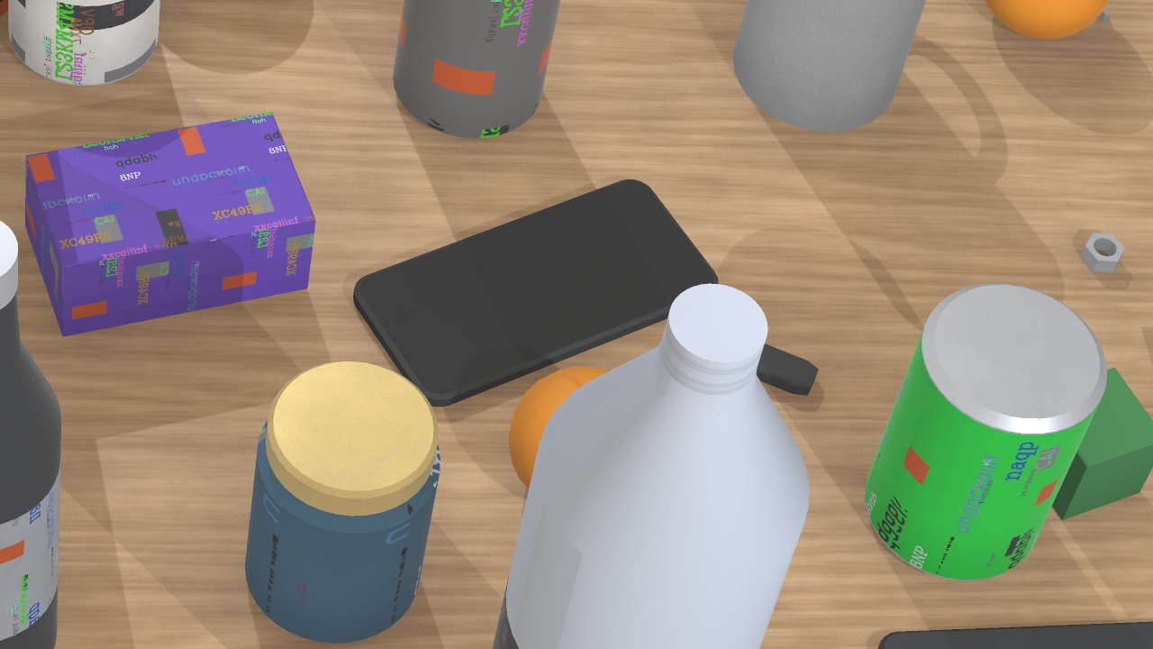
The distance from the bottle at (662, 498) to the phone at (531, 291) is 0.38 metres.
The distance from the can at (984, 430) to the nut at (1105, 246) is 0.23 metres.
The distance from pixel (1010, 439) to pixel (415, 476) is 0.23 metres.
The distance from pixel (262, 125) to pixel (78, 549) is 0.20 metres.
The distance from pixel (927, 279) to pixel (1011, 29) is 0.16 metres.
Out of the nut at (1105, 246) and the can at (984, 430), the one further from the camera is the nut.
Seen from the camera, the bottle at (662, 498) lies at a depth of 0.92 metres.
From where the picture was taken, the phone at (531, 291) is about 1.29 metres away.
